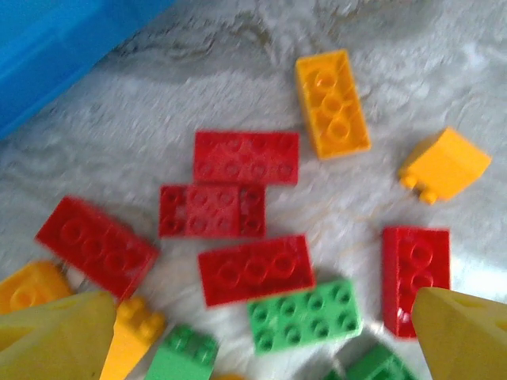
If the green two-by-two brick at (379, 364) is your reference, is the yellow lego at (444, 164) up or down in this image?
Answer:
Up
Assuming the gripper stays put, which way should the green two-by-two brick at (379, 364) be moved to align with it? Answer left or right.
Answer:
Left
Say right or left: where are the gripper jaws relative to the yellow lego at (444, 164) in the photo?
Answer:
Left
